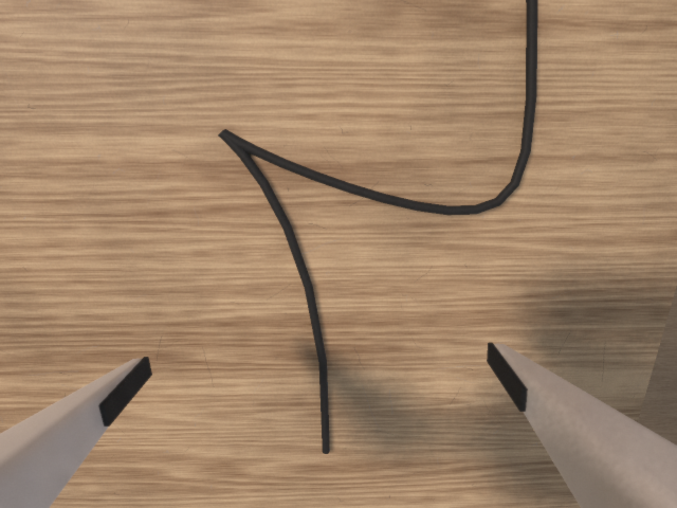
which way to nudge the arm for the spot at pixel x=69, y=74, left or right
Answer: left
What distance lies between the spot at pixel x=327, y=288 and the tips of the gripper? Report lengths in centimetres. Number only.
Answer: 6.1
Check the wrist cam and decide if the hand goes up or down to aim at the spot at pixel x=299, y=139.
Answer: up
Tell me the sideways distance I'd have to cover to line up with the spot at pixel x=299, y=139. Report lengths in centimetres.
Answer: left 1.0
what's the forward distance to the spot at pixel x=299, y=139 from the fingertips along the gripper's axis
Report lengths in centimetres. Number only.
Answer: 5.9
Seen from my wrist camera, is the spot at pixel x=69, y=74 above or below my line, and how far? Report lengths in centimetres.
Answer: up 8.0
In the direction the gripper is pointing, how far off is the spot at pixel x=69, y=74? Report lengths in centimetres. Number only.
Answer: 5.5
